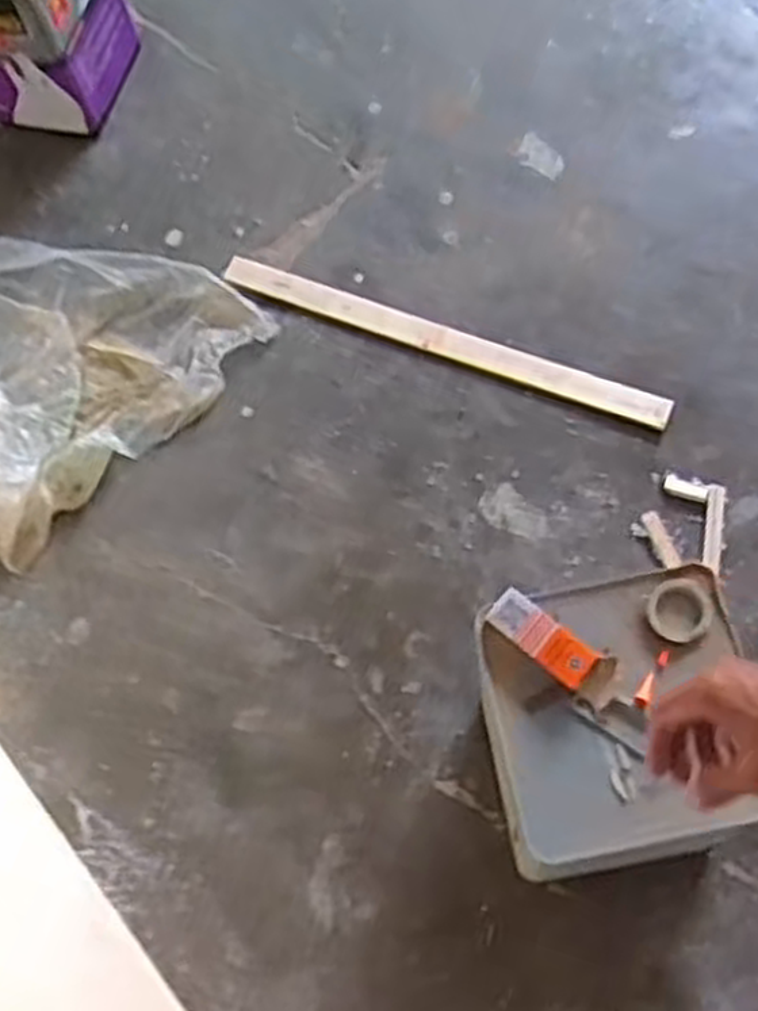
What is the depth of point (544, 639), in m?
0.978
